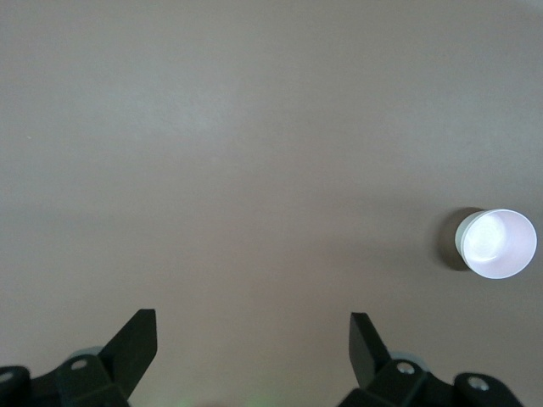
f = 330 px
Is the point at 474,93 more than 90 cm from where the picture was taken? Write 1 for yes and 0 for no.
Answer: 0
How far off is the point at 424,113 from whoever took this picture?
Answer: approximately 56.1 cm
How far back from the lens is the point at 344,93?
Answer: approximately 56.2 cm
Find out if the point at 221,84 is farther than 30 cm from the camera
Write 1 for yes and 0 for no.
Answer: 1
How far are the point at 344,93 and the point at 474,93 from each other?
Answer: approximately 22.0 cm
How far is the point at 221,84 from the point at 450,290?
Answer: approximately 55.8 cm
